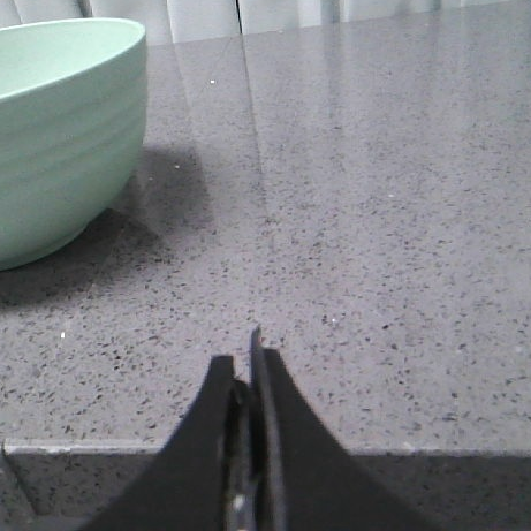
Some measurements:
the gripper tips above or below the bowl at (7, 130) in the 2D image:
below
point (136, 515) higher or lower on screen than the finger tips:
lower
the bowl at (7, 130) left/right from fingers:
0.09 meters to the left
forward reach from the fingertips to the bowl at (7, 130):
0.12 meters
